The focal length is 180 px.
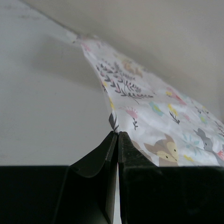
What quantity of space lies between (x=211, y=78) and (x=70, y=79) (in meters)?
0.399

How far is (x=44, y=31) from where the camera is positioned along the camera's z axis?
39.7cm

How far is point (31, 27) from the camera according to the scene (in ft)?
1.253

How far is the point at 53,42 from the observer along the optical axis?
1.325 ft

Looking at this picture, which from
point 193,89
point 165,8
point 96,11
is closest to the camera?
point 165,8

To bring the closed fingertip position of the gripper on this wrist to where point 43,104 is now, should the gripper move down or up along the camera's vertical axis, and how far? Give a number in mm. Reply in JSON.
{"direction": "up", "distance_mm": 33}

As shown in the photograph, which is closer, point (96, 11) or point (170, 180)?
point (170, 180)

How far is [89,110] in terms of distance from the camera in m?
0.428

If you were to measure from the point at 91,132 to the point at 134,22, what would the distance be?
10.01 inches

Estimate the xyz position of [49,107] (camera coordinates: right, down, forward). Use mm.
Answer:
(-125, -9, 376)

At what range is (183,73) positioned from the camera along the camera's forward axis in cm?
51.9

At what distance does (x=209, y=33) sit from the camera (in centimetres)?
36.5

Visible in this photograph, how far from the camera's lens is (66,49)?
0.419m

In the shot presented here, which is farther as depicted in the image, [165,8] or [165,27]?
[165,27]

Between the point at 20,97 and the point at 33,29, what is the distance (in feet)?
0.485

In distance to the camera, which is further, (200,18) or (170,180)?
(200,18)

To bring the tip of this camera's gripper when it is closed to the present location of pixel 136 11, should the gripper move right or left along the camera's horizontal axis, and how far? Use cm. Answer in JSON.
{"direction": "right", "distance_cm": 4.3}

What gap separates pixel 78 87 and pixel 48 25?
0.145m

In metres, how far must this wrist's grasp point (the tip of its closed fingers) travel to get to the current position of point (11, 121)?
0.259

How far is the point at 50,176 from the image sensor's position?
0.033 metres

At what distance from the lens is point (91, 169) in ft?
0.238

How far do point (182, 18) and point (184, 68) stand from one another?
17.6 centimetres

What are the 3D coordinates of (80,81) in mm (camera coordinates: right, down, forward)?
(-72, -71, 427)

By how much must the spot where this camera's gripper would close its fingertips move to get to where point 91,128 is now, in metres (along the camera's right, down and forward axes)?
(-0.052, 0.019, 0.274)

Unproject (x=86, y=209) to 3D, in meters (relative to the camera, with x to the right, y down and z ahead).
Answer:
(-0.008, 0.029, 0.055)

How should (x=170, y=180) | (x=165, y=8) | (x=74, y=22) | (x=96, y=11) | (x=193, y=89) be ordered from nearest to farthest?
(x=170, y=180), (x=165, y=8), (x=96, y=11), (x=74, y=22), (x=193, y=89)

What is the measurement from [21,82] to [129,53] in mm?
267
